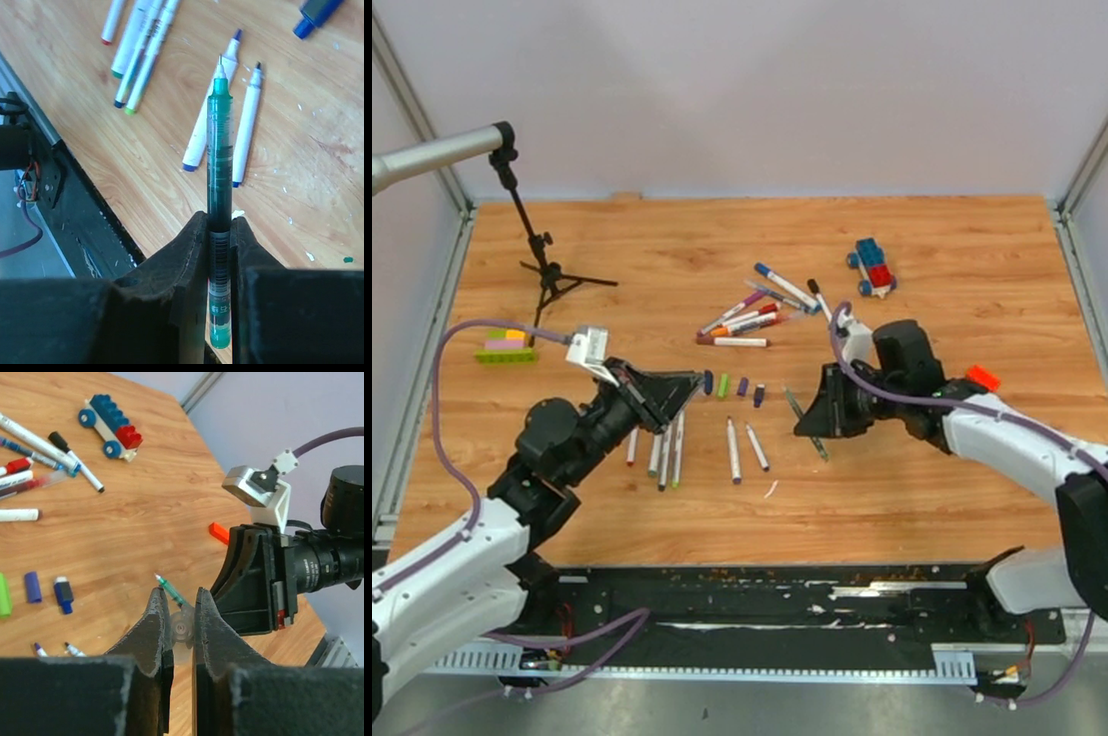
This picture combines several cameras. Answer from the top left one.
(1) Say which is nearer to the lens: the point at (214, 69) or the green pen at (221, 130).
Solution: green pen at (221, 130)
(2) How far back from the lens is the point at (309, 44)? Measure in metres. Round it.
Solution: 0.19
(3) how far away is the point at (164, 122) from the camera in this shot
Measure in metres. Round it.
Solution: 0.29
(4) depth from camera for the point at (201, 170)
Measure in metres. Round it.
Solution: 0.27
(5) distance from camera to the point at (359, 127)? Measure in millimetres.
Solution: 170
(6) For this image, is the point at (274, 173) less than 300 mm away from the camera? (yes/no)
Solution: yes
